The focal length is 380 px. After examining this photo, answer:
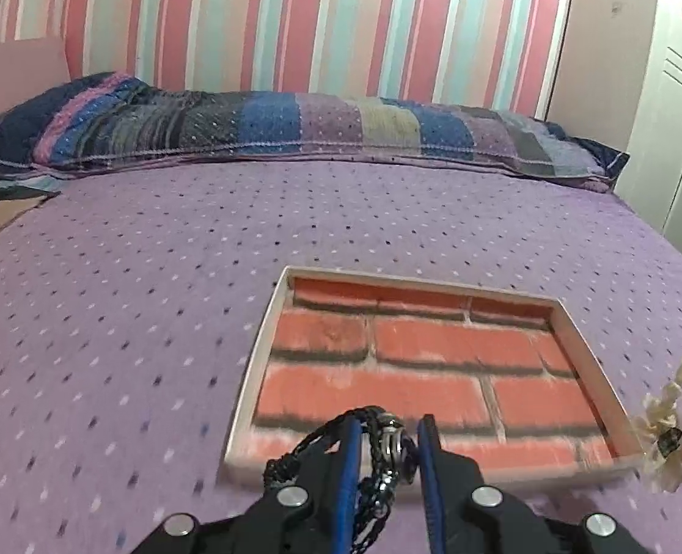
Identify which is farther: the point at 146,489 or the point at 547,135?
the point at 547,135

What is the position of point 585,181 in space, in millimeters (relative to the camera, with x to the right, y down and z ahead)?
(835, -368, 1092)

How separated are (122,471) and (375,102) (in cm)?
125.5

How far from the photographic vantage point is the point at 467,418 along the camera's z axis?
0.957 ft

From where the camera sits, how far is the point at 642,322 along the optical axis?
1.438 ft

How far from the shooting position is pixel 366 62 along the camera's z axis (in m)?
1.416

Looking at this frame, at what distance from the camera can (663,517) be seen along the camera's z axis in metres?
0.181

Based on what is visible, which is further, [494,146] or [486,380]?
[494,146]

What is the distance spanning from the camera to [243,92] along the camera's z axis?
1.352 m

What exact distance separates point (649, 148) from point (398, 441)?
1568 millimetres

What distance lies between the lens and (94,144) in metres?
0.866

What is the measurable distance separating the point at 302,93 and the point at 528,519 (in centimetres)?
157.4

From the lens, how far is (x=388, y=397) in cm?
30.7

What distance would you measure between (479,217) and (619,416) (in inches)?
20.65

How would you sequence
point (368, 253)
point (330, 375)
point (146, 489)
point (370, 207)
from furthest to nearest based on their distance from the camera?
point (370, 207) > point (368, 253) > point (330, 375) > point (146, 489)

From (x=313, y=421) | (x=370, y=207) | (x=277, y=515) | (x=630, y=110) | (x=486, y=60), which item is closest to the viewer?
(x=277, y=515)

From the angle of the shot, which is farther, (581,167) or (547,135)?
(547,135)

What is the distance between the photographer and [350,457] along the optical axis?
0.292ft

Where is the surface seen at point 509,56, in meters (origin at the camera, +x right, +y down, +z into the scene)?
(0.728, -1.054, 1.401)

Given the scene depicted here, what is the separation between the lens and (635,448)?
0.731 feet

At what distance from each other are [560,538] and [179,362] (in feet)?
1.119

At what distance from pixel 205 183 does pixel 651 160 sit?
1.535m

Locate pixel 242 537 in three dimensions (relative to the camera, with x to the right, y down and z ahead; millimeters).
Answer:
(-20, 47, 56)
